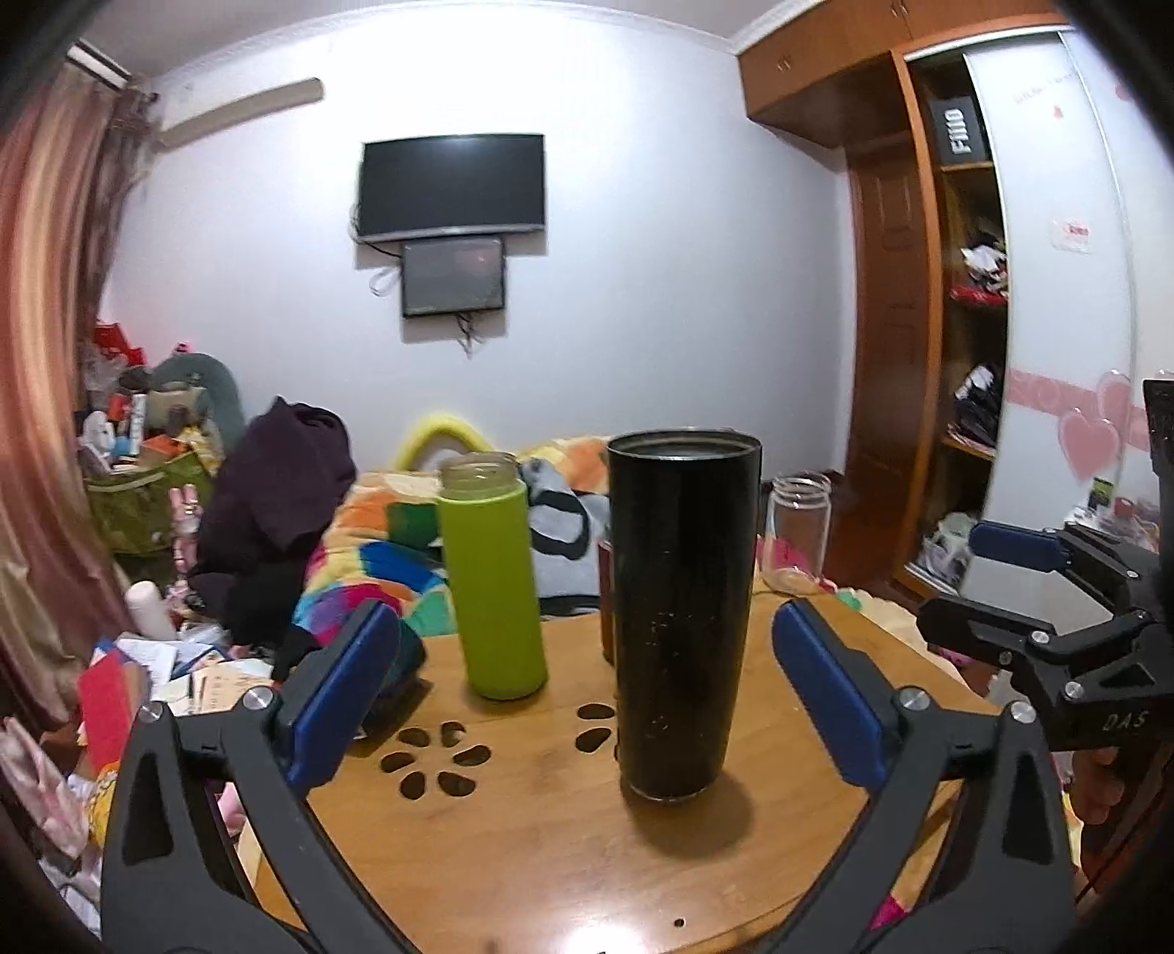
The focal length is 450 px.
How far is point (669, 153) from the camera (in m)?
1.662
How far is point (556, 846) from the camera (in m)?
0.186
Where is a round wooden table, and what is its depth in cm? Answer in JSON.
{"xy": [543, 829], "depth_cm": 19.8}
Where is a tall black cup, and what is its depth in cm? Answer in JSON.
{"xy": [684, 608], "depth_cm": 16.8}
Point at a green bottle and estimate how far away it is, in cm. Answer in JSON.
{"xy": [496, 576], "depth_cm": 29.2}
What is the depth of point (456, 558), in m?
0.286
